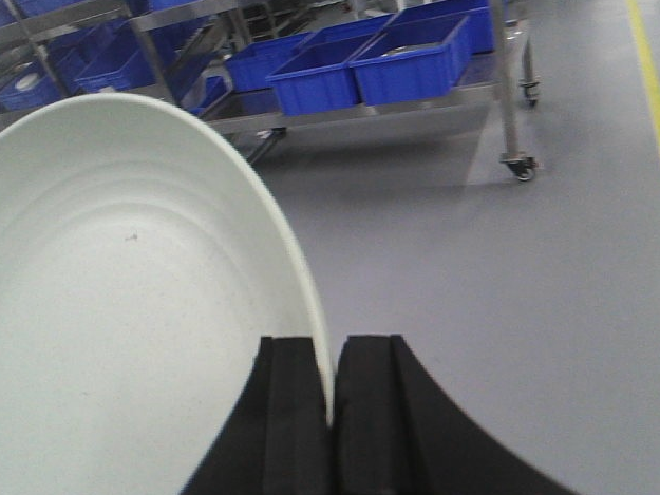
What's the depth to the pale green plate at pixel x=112, y=300? Give it in meters.
Answer:
Its depth is about 0.20 meters.
Compare the depth of the spot at x=598, y=366 and the spot at x=20, y=102; which is closer to the camera?
Answer:
The spot at x=598, y=366 is closer.
Is the spot at x=156, y=26 in excess of 1 meter from the lens? (yes/no)
Answer:
yes
Along the viewing direction, how far away is the spot at x=335, y=219? Give it in meters.
Answer:
Maybe 2.12 meters.
